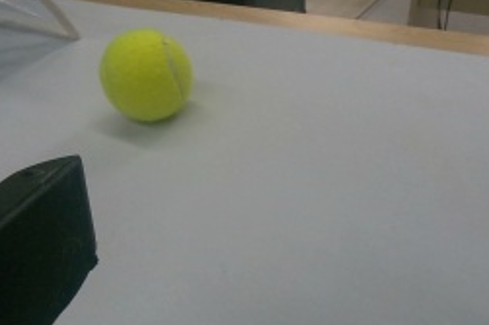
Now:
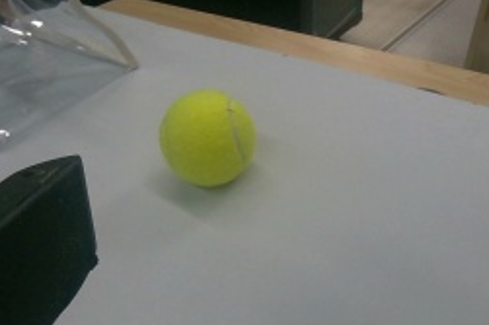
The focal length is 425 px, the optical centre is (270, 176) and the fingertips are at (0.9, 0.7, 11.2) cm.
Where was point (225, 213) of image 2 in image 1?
[167, 144]
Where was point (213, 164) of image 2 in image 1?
[152, 92]
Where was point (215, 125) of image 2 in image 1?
[151, 55]
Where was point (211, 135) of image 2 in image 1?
[148, 64]
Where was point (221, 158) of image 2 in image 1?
[158, 86]
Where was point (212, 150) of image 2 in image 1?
[149, 78]
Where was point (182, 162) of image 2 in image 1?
[122, 93]
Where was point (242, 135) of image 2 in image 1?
[178, 66]
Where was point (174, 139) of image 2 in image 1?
[113, 70]
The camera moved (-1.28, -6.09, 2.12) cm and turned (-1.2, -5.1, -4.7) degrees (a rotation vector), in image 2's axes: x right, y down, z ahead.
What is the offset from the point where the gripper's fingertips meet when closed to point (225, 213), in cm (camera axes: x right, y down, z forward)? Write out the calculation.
Same point in image 1: (167, 144)
Lens distortion: small
With the camera's turn undone = (167, 144) rotated by (1.2, 5.1, 4.7) degrees = (209, 129)
Disparity in y = 129 − 213 = -84 px
Pixels from centre = 129 − 176 = -47 px
Depth = (focal length × move down − pixels from centre × move ahead) / disparity = (425 × (-6.09) − (-47) × 2.12) / (-84) = (-2588.25 − (-99.64)) / (-84) = -2488.61 / (-84) = 29.6 cm
Right of the camera = (x − centre x) × depth / focal length = (225 − 270) × 29.6 / 425 = -3.1 cm
Down from the camera = (y − centre y) × depth / focal length = (213 − 176) × 29.6 / 425 = 2.6 cm
From the fingertips = (right, down, depth) − fingertips = (-3.1, 2.6, 29.6) − (0.9, 0.7, 11.2) = (-4.0, 1.9, 18.4) cm
Between the fingers? no
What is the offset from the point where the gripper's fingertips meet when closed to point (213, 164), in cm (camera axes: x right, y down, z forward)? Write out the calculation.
Same point in image 1: (152, 92)
Lens distortion: small
With the camera's turn undone = (152, 92) rotated by (1.2, 5.1, 4.7) degrees = (199, 77)
Disparity in y = 77 − 164 = -87 px
Pixels from centre = 77 − 176 = -99 px
Depth = (focal length × move down − pixels from centre × move ahead) / disparity = (425 × (-6.09) − (-99) × 2.12) / (-87) = (-2588.25 − (-209.88)) / (-87) = -2378.37 / (-87) = 27.3 cm
Right of the camera = (x − centre x) × depth / focal length = (213 − 270) × 27.3 / 425 = -3.7 cm
Down from the camera = (y − centre y) × depth / focal length = (164 − 176) × 27.3 / 425 = -0.8 cm
From the fingertips = (right, down, depth) − fingertips = (-3.7, -0.8, 27.3) − (0.9, 0.7, 11.2) = (-4.6, -1.5, 16.1) cm
Between the fingers? no
